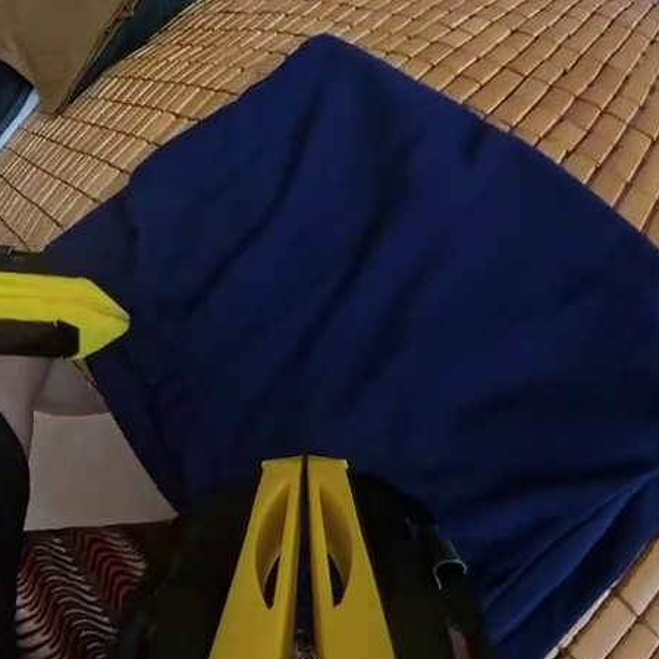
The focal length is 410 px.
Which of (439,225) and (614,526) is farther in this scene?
(439,225)

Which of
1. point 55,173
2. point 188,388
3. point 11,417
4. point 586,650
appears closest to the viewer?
point 586,650

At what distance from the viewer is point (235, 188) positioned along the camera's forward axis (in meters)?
0.301

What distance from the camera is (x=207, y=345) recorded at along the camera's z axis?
25.1 centimetres

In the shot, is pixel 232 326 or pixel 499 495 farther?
pixel 232 326

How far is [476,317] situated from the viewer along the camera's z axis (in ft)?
0.733

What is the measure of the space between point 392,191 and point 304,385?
0.146 m

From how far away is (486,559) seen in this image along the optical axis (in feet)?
0.558

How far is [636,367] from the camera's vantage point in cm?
19.1

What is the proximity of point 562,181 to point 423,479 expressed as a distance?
218 mm

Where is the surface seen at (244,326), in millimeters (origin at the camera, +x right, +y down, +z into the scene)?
(-51, -3, 250)

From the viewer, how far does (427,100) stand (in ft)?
1.042

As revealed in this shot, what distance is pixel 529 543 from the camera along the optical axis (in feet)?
0.549

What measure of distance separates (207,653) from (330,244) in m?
0.238

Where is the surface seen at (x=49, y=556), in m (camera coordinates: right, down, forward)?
(-0.278, 0.203, 0.298)

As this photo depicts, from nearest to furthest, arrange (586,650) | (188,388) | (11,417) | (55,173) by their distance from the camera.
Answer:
(586,650) → (188,388) → (11,417) → (55,173)

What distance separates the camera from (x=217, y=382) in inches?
9.46

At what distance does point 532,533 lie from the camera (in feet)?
0.555

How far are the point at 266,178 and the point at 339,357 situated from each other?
153 mm

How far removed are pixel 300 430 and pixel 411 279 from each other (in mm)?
107

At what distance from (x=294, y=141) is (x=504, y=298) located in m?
0.193

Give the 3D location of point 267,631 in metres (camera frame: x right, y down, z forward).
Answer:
(-0.010, 0.050, 0.056)

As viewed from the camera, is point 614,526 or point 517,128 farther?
point 517,128
